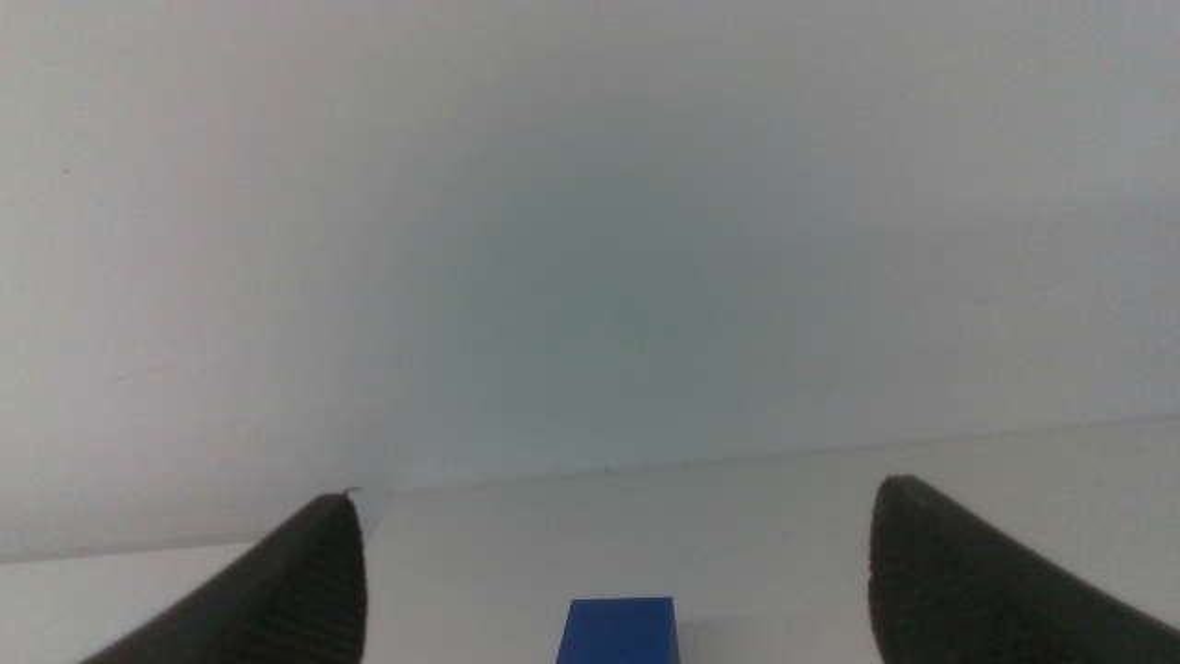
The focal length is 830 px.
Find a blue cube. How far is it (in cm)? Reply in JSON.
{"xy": [620, 633], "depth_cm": 38.2}
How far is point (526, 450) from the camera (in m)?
0.658
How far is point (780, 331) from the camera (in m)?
0.620
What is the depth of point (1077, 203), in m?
0.587
